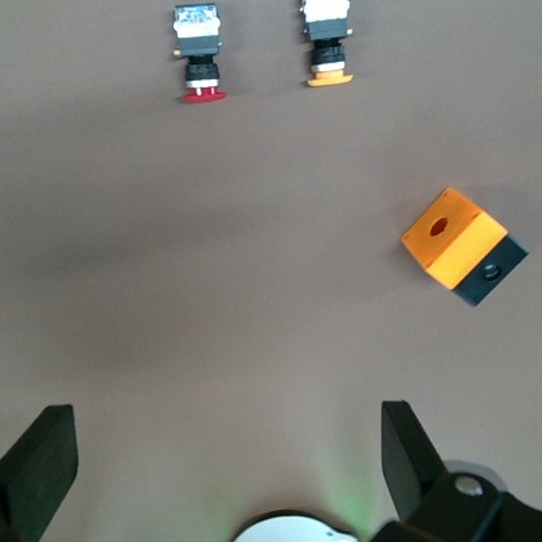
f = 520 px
How much approach distance remains between the fingertips and the yellow-capped button at (327, 34) (cm)?
28.4 centimeters

Is the red-capped button at (195, 54) on the gripper's right or left side?
Left

Up or down, in the image from the gripper's camera, to point the fingers at the red-capped button at (195, 54)?
Up

Along the tool's up/down axis, how far is the yellow-capped button at (327, 34) from the gripper's pointing line (cm)?
Up 18.3 centimeters

what sideways move puts the gripper in line with the yellow-capped button at (327, 34) (cm)?
Right 6.6 centimeters

Along the tool's pointing axis, how far past the tip is the red-capped button at (195, 54) (cm)?
28.3 centimeters

